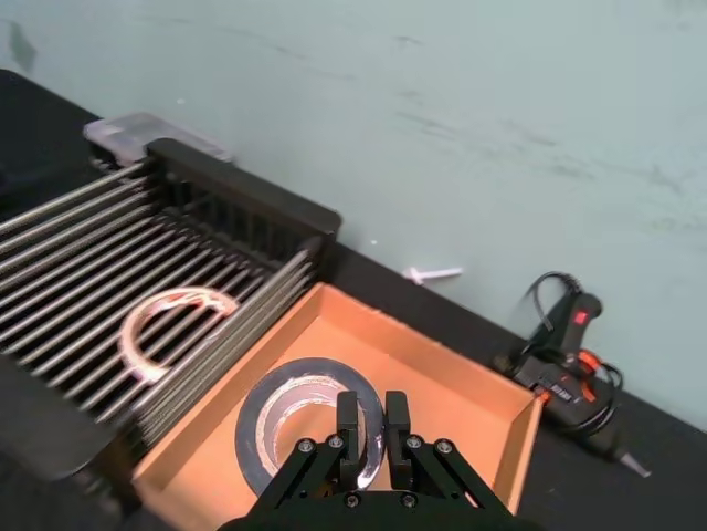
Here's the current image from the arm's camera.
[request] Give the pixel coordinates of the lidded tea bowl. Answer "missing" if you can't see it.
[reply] missing
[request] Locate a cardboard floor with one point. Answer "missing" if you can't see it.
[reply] x=365, y=344
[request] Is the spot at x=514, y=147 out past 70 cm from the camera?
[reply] No
